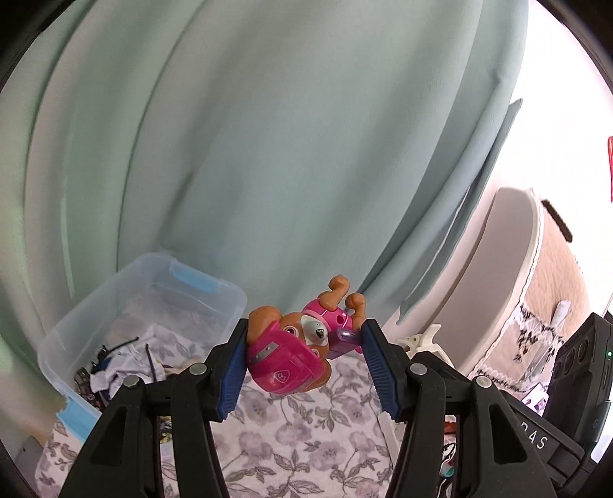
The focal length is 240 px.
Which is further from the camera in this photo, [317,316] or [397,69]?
[397,69]

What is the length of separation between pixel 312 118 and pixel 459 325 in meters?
0.458

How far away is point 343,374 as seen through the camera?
514 mm

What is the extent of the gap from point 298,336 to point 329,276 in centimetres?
31.2

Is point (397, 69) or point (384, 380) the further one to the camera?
point (397, 69)

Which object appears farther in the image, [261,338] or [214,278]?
[214,278]

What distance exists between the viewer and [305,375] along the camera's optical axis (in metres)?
0.093

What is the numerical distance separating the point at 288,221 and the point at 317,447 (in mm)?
401

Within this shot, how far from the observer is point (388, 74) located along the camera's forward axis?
0.265m

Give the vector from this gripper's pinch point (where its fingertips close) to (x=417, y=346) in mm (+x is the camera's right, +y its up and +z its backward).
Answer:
(80, -23, -14)

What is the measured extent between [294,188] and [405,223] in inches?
7.92

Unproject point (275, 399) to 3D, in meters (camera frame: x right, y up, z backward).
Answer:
(-0.050, -0.257, -0.396)

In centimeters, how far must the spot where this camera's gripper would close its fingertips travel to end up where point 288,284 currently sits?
32.9

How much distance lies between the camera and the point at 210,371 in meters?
0.074

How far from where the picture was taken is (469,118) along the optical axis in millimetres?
284

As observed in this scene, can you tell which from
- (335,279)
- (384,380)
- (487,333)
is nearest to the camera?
(384,380)

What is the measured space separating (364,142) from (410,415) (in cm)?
35.7

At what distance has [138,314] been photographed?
1.311ft

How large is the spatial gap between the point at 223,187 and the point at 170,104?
6.59 inches

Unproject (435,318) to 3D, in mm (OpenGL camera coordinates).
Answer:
(300, -125, -467)

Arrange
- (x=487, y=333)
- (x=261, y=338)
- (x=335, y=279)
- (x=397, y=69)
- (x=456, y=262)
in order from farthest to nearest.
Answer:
(x=456, y=262) > (x=487, y=333) > (x=397, y=69) > (x=335, y=279) > (x=261, y=338)

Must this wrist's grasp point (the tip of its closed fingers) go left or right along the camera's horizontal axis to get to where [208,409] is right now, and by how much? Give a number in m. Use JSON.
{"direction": "left", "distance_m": 0.029}

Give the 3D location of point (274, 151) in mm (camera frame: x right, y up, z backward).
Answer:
(-40, 160, -313)

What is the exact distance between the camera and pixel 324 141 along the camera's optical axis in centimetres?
31.8

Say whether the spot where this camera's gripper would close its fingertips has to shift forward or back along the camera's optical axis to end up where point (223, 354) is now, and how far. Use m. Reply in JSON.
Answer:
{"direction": "back", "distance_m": 0.045}

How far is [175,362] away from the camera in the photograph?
37.4cm

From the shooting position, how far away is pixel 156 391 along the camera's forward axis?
64 millimetres
